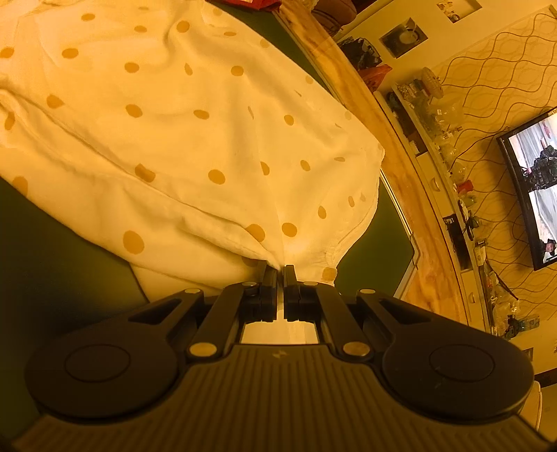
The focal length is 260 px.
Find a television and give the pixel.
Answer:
[533,195]

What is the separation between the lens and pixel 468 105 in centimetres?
155.4

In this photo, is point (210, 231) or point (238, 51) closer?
point (210, 231)

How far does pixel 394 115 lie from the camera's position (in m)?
1.738

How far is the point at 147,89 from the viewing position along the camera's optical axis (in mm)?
134

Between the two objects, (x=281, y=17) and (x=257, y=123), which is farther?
(x=281, y=17)

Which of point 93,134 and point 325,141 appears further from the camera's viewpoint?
point 325,141

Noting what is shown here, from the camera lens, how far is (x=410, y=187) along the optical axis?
488mm

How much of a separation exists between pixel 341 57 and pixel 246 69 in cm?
47.4

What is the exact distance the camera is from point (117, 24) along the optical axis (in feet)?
0.411

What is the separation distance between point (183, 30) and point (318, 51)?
1.211 ft

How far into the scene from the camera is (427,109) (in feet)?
5.287

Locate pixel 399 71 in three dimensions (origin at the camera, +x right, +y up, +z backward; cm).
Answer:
(103.9, 127.0, -180.8)

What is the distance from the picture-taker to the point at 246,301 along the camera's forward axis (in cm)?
9.4

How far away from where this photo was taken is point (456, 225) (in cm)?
161.6

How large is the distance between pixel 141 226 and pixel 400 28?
8.471 ft

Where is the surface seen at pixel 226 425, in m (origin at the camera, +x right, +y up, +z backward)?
(-0.009, -0.037, -0.035)
